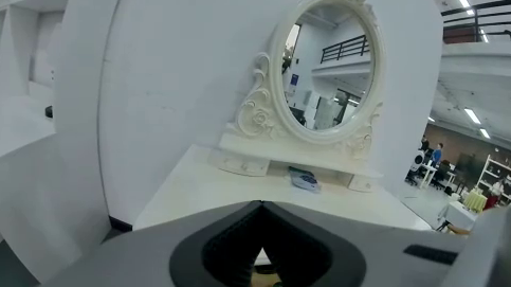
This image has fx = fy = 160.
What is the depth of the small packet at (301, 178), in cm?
64.0
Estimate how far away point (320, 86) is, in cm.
66.2
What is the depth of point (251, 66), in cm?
60.5
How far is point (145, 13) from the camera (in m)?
0.496
